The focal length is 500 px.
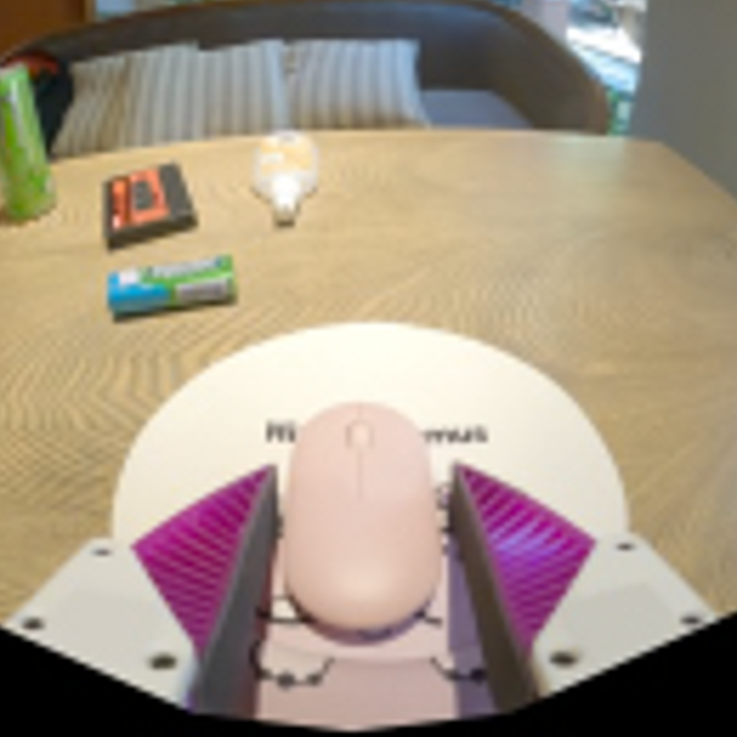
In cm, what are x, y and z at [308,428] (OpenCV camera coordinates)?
(-2.5, 2.6, 21.4)

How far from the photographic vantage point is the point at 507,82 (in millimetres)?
1140

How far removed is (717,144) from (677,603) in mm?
1149

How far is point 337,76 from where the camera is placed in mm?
1040

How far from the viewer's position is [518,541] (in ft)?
0.373

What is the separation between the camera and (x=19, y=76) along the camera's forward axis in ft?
0.992

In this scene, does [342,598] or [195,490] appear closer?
[342,598]

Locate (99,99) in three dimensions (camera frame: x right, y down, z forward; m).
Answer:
(-0.730, -0.693, 1.041)

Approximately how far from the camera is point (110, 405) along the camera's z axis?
0.242 m

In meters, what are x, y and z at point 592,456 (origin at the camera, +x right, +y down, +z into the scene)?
(0.107, 0.046, 0.221)

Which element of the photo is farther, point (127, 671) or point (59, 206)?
point (59, 206)

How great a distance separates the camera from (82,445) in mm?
223

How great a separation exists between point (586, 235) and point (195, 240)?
312 mm

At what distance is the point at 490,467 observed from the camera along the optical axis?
220mm

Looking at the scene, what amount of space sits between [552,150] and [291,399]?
1.418ft

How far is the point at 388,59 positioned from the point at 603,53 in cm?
84.0

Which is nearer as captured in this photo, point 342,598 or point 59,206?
point 342,598

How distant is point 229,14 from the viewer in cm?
109.7

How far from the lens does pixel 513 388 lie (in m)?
0.252

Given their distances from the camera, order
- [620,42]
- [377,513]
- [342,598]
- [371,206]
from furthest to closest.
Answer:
[620,42] > [371,206] > [377,513] > [342,598]

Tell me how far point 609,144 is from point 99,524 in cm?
64.2

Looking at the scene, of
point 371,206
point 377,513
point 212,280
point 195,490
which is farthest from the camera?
point 371,206

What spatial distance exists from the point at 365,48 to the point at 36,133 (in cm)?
100.6
